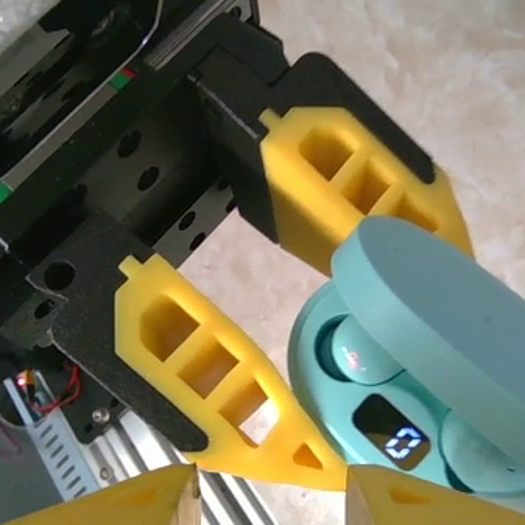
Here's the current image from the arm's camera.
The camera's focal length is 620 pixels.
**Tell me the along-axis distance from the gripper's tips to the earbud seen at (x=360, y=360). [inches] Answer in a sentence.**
Along the gripper's pointing direction, the earbud seen at (x=360, y=360) lies ahead of the fingertips by 1.2 in.

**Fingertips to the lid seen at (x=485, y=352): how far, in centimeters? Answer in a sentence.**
The distance from the fingertips to the lid seen at (x=485, y=352) is 3.9 cm.

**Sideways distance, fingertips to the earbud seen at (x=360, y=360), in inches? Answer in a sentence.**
The left/right gap between the gripper fingers and the earbud seen at (x=360, y=360) measures 0.7 in to the right.

